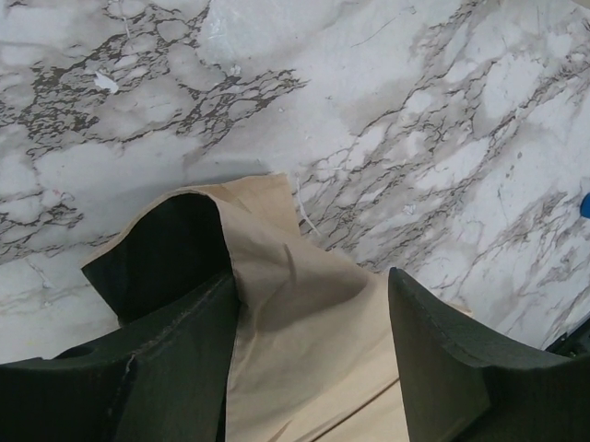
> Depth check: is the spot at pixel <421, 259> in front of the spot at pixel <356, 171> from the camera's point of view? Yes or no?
No
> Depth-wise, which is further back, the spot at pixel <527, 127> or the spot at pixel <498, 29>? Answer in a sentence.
The spot at pixel <527, 127>, it's more distant.
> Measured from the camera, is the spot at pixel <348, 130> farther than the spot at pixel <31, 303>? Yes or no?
Yes
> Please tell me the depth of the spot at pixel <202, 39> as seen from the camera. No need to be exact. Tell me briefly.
Somewhere near 181 mm.
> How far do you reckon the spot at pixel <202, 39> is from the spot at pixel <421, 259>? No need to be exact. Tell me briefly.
Around 209 mm, point to point.
